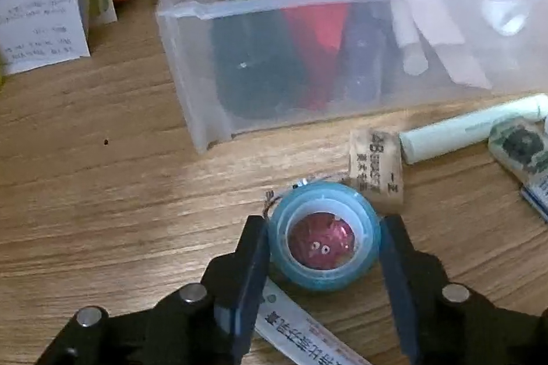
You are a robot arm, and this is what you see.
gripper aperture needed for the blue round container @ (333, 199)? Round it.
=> 4cm
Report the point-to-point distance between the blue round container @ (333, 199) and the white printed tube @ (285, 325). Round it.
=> 5cm
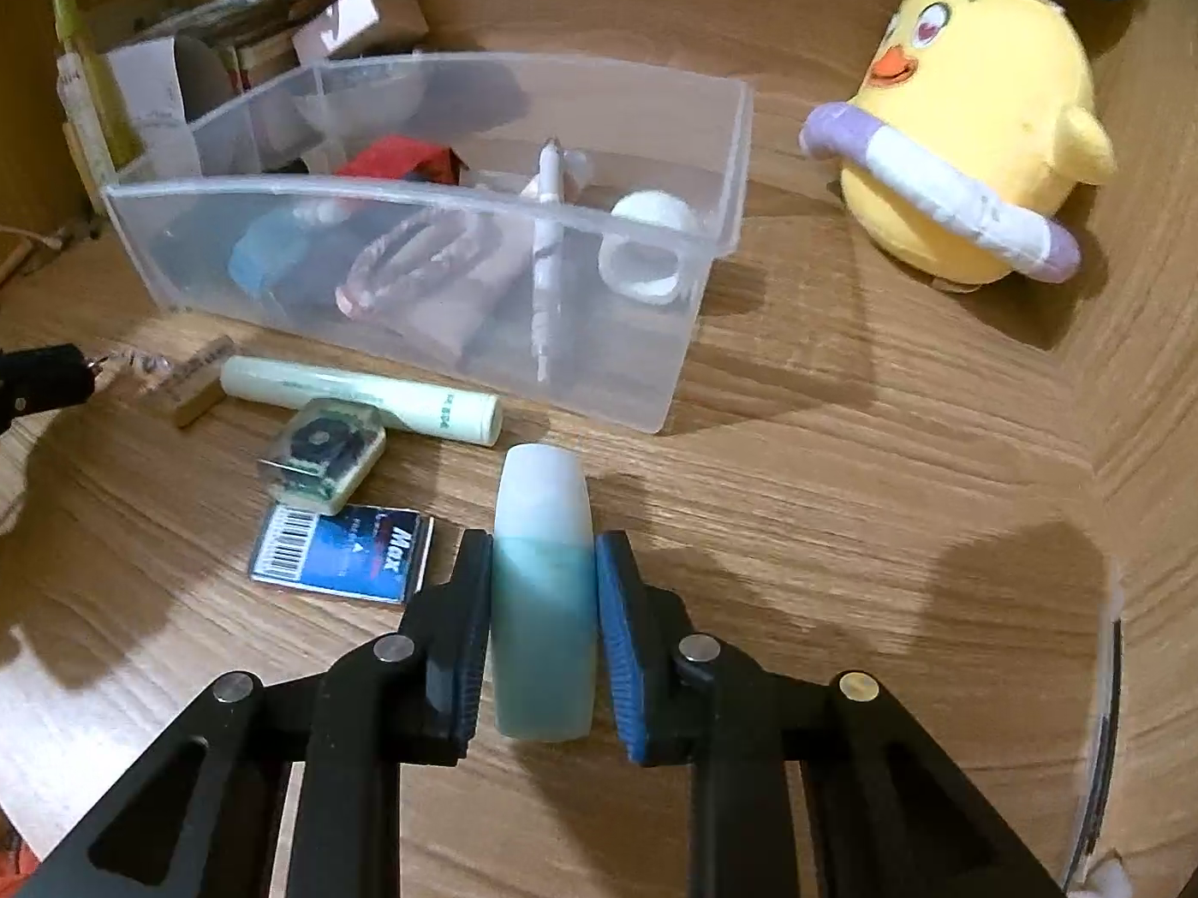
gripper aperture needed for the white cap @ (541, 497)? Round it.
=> 2cm
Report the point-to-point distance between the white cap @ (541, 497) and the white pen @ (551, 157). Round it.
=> 18cm
